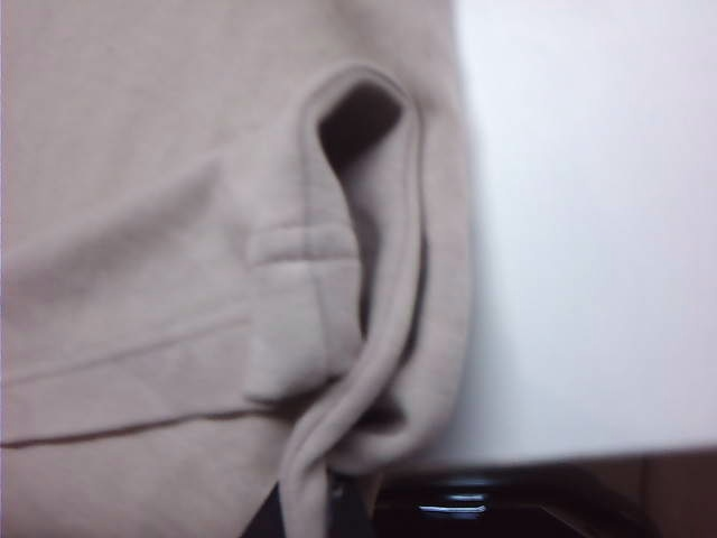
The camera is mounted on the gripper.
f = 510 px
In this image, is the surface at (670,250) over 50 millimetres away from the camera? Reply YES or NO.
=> YES
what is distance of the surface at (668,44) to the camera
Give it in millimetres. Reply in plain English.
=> Measured from the camera, the surface at (668,44) is 89 millimetres away.
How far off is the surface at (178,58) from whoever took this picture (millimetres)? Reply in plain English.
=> The surface at (178,58) has a depth from the camera of 151 millimetres.
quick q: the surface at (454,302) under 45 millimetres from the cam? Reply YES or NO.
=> NO
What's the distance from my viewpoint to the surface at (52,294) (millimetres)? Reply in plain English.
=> The surface at (52,294) appears at a camera distance of 163 millimetres.
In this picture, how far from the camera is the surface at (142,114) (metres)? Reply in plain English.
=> The surface at (142,114) appears at a camera distance of 0.156 metres.
